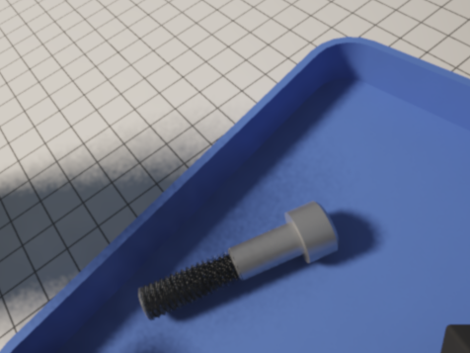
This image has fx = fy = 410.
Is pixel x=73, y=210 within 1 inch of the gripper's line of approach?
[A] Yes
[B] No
[B] No
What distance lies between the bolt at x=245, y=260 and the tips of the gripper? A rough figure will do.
1 inch
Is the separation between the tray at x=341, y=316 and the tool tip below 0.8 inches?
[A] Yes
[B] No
[B] No
